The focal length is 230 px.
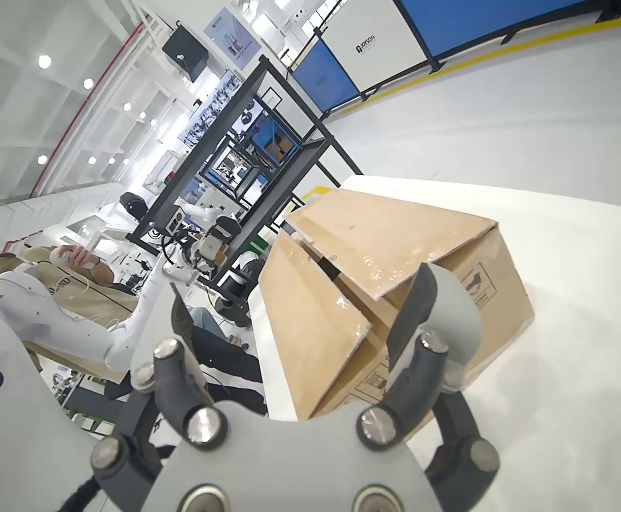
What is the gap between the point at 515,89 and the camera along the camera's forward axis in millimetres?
1320

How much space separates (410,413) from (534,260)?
34.1cm

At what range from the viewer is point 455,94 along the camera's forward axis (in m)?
1.78

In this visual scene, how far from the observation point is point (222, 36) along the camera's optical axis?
2970 millimetres

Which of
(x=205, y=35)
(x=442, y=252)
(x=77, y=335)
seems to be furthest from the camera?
(x=205, y=35)

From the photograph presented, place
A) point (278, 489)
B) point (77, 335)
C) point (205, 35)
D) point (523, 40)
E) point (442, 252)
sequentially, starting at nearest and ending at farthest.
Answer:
point (278, 489) → point (442, 252) → point (77, 335) → point (523, 40) → point (205, 35)

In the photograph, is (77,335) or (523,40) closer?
(77,335)

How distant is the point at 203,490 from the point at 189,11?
14.972 ft

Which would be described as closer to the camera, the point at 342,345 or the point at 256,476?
the point at 256,476

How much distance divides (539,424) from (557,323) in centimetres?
10.3

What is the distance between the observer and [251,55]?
3131 mm

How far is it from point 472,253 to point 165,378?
240 millimetres

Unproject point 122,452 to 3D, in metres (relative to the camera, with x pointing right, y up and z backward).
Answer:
(-0.051, -0.054, -0.063)

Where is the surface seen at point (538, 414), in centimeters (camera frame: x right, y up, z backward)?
(22.6, -14.7, -20.6)

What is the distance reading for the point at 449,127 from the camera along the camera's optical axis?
1617mm

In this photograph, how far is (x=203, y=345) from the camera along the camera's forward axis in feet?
3.83

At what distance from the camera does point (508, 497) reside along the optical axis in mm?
188

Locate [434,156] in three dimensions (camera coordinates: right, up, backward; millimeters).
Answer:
(904, 706, -1554)

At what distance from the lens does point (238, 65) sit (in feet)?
10.36

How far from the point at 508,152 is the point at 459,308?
158.5cm

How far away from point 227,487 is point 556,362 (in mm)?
320

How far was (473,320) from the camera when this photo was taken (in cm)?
7.5
